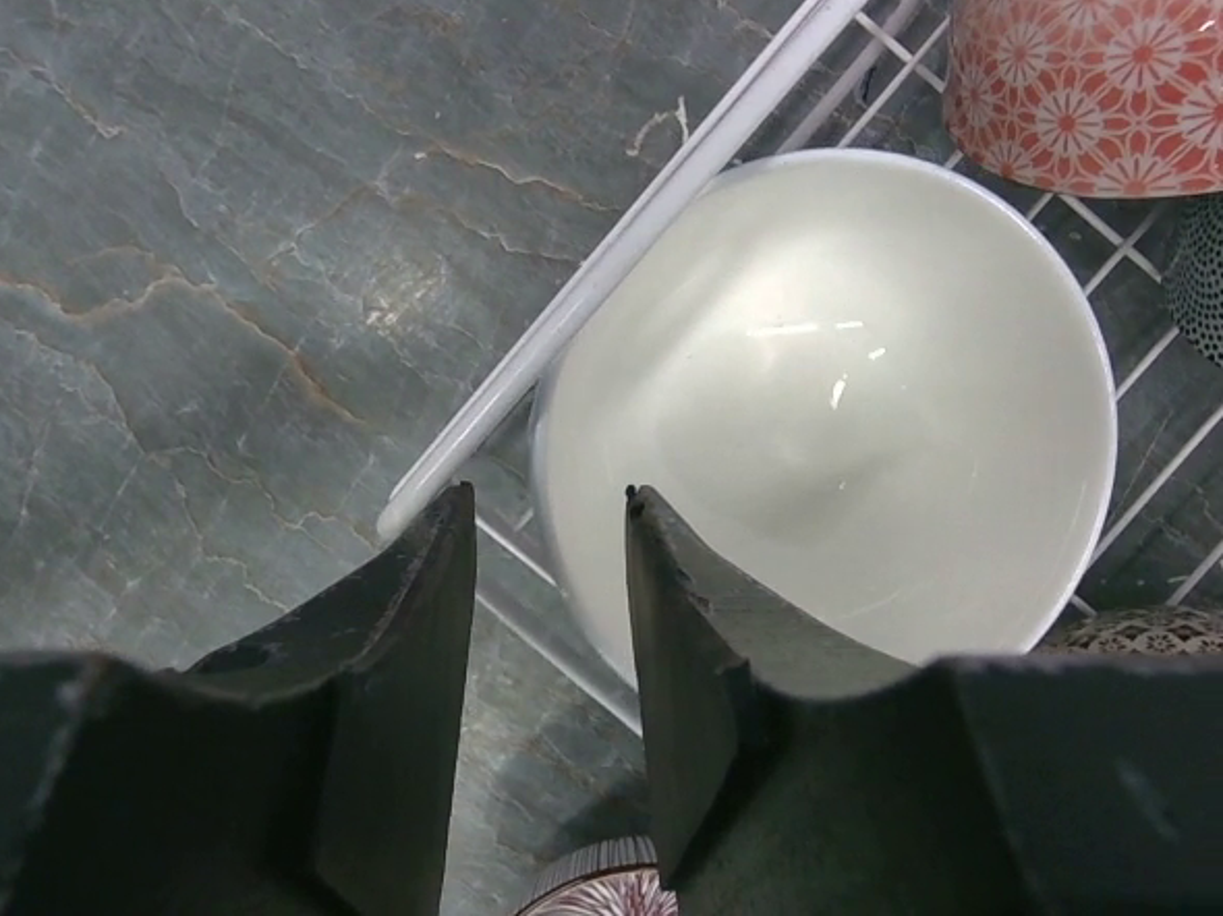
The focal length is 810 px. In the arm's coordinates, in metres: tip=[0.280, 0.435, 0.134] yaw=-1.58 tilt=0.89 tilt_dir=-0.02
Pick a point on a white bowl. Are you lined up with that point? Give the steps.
White bowl: pixel (852, 361)
Spot straight below the gripper: (549, 509)
Error right in the picture ~ 0.071 m
Error up in the picture ~ 0.031 m
Picture right, in the arm's axes = (cos(yaw), sin(yaw)) = (cos(-1.58), sin(-1.58)) = (-0.009, -1.000)
Picture up, in the arm's axes = (-sin(yaw), cos(yaw)) = (1.000, -0.009)
Move = error right * picture right + error up * picture up = 0.071 * (-0.009, -1.000) + 0.031 * (1.000, -0.009) = (0.030, -0.071) m
Target = tip + move = (0.280, 0.435) + (0.030, -0.071) = (0.310, 0.364) m
Distance to move = sqrt(0.030**2 + (-0.071)**2) = 0.077 m
Lined up (within 0.02 m)? 0.077 >= 0.02, so no
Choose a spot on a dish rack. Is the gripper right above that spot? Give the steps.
Dish rack: pixel (888, 54)
Spot straight below the gripper: (549, 509)
Error right in the picture ~ 0.110 m
Error up in the picture ~ 0.135 m
Picture right, in the arm's axes = (cos(yaw), sin(yaw)) = (cos(-1.58), sin(-1.58)) = (-0.009, -1.000)
Picture up, in the arm's axes = (-sin(yaw), cos(yaw)) = (1.000, -0.009)
Move = error right * picture right + error up * picture up = 0.110 * (-0.009, -1.000) + 0.135 * (1.000, -0.009) = (0.134, -0.111) m
Target = tip + move = (0.280, 0.435) + (0.134, -0.111) = (0.414, 0.324) m
Distance to move = sqrt(0.134**2 + (-0.111)**2) = 0.174 m
Lined up (within 0.02 m)? 0.174 >= 0.02, so no
